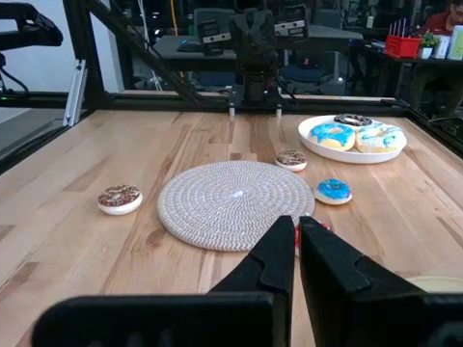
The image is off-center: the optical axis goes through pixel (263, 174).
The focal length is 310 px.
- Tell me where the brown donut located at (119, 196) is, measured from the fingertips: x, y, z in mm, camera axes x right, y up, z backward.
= (-190, -7, -263)
